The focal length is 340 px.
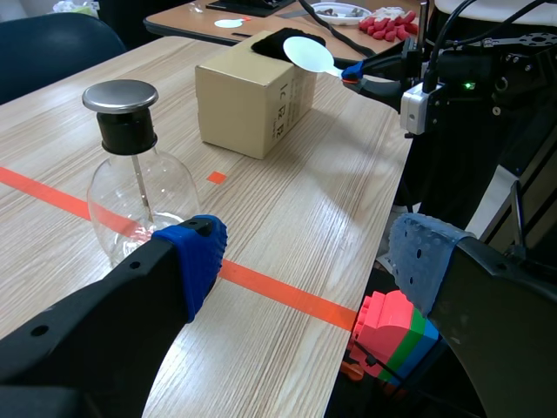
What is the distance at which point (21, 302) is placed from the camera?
11.25 inches

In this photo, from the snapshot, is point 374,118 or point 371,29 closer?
point 374,118

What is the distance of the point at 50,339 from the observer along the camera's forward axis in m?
0.063

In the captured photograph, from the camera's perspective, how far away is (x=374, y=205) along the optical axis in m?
0.397

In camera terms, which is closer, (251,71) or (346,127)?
(251,71)

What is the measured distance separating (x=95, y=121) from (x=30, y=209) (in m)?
0.191

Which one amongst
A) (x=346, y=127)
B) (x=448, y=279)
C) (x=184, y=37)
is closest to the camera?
(x=448, y=279)

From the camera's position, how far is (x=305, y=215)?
14.94 inches

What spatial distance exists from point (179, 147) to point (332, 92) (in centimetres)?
29.9

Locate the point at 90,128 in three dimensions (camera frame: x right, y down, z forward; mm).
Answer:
(-273, -126, 487)

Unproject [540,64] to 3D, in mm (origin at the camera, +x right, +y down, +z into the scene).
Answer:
(249, -145, 324)

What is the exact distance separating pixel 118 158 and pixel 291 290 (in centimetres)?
17.8

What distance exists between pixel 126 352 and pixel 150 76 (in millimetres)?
645

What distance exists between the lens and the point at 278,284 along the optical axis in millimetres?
312

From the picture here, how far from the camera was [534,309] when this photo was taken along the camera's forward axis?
0.239ft

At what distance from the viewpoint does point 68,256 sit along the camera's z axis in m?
0.322

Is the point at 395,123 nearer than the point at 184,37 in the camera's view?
Yes

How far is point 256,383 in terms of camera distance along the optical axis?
248 millimetres

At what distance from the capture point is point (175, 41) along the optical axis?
76.1 centimetres

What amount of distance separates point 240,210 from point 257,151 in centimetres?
10.2

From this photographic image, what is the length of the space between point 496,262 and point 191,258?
8.5 cm

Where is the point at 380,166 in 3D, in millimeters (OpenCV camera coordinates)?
(132, -65, 453)

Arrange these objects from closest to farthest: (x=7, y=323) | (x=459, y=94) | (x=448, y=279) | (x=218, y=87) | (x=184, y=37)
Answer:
(x=448, y=279) → (x=7, y=323) → (x=459, y=94) → (x=218, y=87) → (x=184, y=37)
